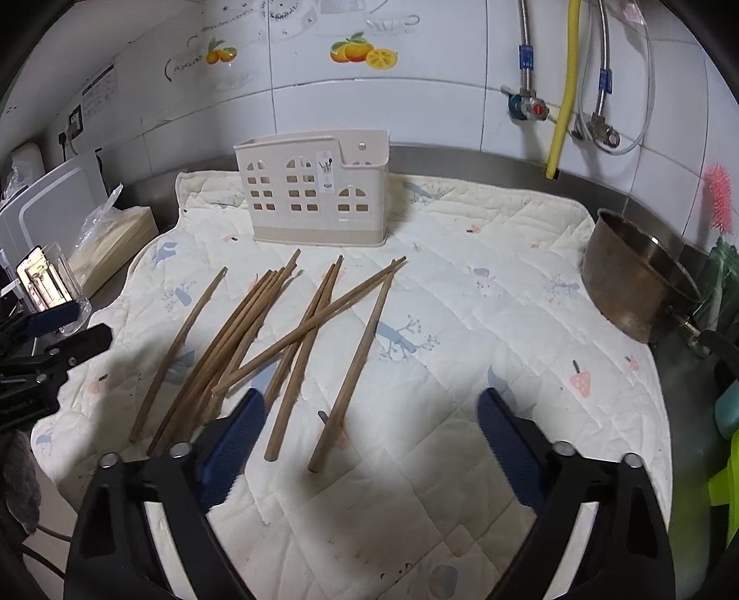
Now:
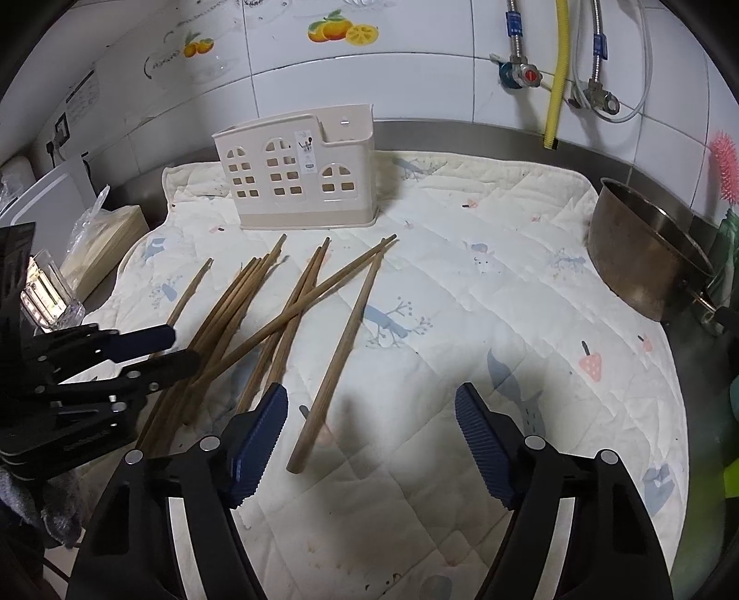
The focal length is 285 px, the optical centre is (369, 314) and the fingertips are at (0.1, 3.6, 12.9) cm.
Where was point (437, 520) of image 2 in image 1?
[443, 515]
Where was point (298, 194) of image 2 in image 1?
[314, 211]
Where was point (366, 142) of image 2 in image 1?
[383, 168]
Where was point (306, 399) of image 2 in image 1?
[324, 405]
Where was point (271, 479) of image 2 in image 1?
[291, 478]
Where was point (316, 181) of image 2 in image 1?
[332, 201]
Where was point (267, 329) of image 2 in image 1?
[286, 340]
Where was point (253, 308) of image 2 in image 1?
[270, 319]
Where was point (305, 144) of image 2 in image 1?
[325, 165]
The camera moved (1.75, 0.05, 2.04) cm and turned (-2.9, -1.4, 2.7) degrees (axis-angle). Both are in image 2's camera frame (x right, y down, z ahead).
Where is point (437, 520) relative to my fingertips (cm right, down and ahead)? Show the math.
In image 1: (443, 515)
Lens distortion: large, but it mostly cancels out here
Corrected for the turn = (443, 515) rotated by (2.9, 1.4, -2.7) degrees = (457, 492)
Disparity in y = 492 − 520 = -28 px
Pixels from centre = 492 − 314 = 178 px
Depth = (focal length × move down − pixels from centre × move ahead) / disparity = (285 × 0.05 − 178 × 2.04) / (-28) = (14.25 − 363.12) / (-28) = -348.87 / (-28) = 12.5 cm
Right of the camera ≈ 3.8 cm
Down from the camera ≈ 11.5 cm
Offset = (right, down, depth) − fingertips = (3.8, 11.5, 12.5) − (0.1, 3.6, 12.9) = (3.7, 7.9, -0.4) cm
Between the fingers? no
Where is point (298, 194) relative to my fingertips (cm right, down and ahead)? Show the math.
In image 1: (314, 211)
Lens distortion: too large to triangulate
Depth by eye ≈ 31.0 cm
Right of the camera ≈ -8.4 cm
Down from the camera ≈ -14.2 cm
Offset = (right, down, depth) − fingertips = (-8.4, -14.2, 31.0) − (0.1, 3.6, 12.9) = (-8.5, -17.8, 18.1) cm
Between the fingers? no
